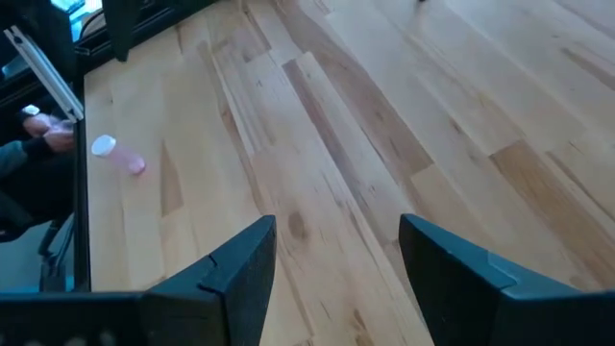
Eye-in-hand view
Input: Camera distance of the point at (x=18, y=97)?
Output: 54.2 cm
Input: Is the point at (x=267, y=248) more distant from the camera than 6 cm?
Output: yes
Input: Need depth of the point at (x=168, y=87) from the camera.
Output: 47.3 cm
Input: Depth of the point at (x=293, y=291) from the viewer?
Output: 29.5 cm
